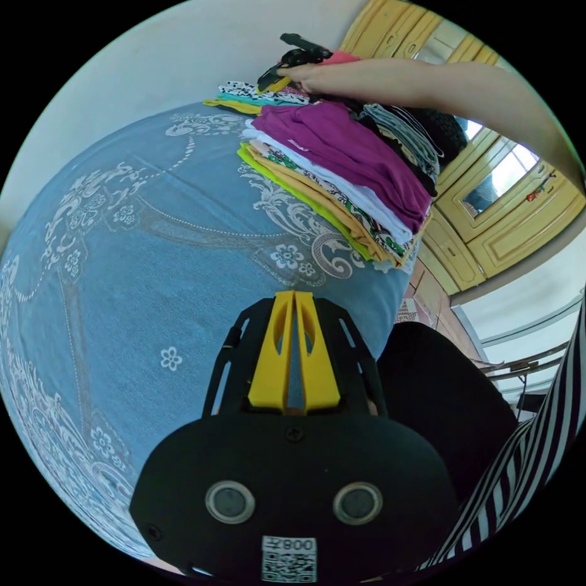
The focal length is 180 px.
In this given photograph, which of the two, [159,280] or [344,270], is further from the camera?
[344,270]

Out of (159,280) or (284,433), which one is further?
(159,280)

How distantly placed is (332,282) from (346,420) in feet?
0.78

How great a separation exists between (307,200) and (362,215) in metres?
0.12

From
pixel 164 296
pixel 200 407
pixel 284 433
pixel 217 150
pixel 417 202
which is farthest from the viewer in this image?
pixel 217 150

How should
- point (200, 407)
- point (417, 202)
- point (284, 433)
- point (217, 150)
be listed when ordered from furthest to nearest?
point (217, 150) > point (417, 202) > point (200, 407) > point (284, 433)

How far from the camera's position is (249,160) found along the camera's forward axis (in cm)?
34.3

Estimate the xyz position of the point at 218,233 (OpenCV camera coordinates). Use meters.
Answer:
(-0.118, -0.095, 0.260)

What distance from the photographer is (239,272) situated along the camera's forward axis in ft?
0.80

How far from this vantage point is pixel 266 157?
0.32m

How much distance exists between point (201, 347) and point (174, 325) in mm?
46

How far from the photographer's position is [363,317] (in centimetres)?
26.3

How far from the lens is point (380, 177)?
0.25m

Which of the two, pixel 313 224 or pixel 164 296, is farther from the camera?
pixel 313 224

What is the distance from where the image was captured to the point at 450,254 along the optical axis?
1324mm

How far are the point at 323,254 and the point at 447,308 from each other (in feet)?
6.14

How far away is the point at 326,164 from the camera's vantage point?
10.90 inches

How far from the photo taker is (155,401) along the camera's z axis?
0.15 metres

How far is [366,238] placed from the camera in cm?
28.9

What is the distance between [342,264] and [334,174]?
168mm

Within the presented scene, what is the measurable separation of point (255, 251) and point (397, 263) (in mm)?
245

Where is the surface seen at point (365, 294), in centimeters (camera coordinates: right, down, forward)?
(12.0, 0.1, 28.0)

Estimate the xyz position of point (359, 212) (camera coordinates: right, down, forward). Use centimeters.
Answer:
(11.4, -14.0, 27.7)
